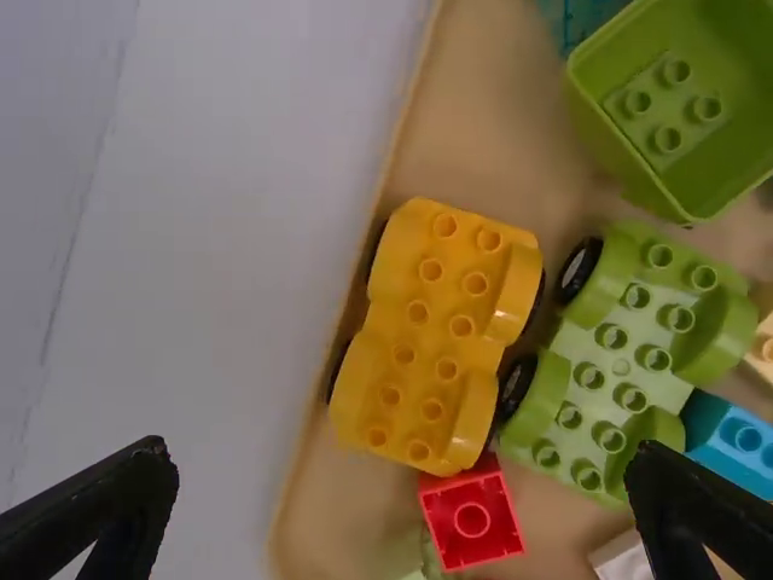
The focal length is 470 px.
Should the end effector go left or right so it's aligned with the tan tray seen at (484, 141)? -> right
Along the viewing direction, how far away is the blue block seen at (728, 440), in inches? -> 6.4
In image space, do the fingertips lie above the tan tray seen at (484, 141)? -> no
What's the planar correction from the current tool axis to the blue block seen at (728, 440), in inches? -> right by 4.5 / down by 1.7
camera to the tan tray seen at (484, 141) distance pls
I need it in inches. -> 7.5
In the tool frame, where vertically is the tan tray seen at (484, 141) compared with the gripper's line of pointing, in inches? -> up by 1.7
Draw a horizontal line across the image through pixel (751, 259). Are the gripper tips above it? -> no
